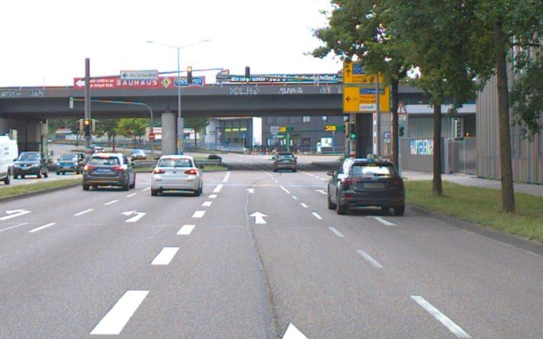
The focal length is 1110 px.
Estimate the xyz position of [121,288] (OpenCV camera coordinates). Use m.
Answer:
(-1.71, 1.29, 12.67)

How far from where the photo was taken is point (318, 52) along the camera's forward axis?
44599 millimetres

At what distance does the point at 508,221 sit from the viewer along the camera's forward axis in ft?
73.5

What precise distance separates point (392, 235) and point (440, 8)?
7847 millimetres

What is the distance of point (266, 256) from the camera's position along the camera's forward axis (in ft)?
55.2

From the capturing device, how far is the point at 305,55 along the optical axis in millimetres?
44787

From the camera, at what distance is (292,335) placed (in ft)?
31.1

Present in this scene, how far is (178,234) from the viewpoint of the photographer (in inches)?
835

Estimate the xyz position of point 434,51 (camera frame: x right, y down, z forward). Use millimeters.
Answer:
(4155, -2889, 28260)

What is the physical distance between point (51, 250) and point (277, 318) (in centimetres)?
773

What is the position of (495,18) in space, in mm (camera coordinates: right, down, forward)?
(5355, -3432, 26408)

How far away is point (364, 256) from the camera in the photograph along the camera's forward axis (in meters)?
17.0

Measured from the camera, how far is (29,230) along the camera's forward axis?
21554 mm

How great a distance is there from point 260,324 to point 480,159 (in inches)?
2053

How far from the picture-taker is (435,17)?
23942 mm
